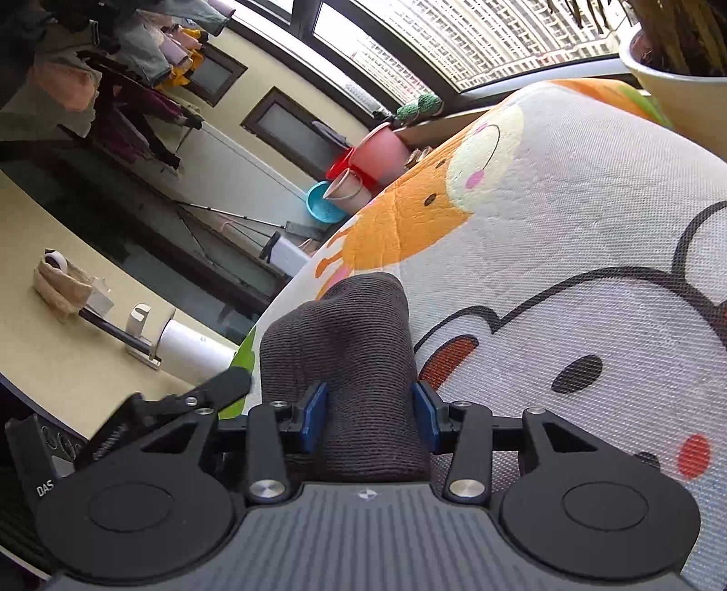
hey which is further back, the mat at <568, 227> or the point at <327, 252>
The point at <327, 252>.
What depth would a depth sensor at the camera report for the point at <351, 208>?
7.7 feet.
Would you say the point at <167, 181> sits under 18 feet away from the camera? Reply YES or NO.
YES.
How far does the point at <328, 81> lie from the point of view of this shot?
7.5 feet.
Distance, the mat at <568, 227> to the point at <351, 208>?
7.6 feet.
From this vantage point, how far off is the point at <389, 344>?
0.5 feet.
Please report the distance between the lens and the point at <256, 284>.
8.8 feet.
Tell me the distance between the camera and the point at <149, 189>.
7.5 feet.
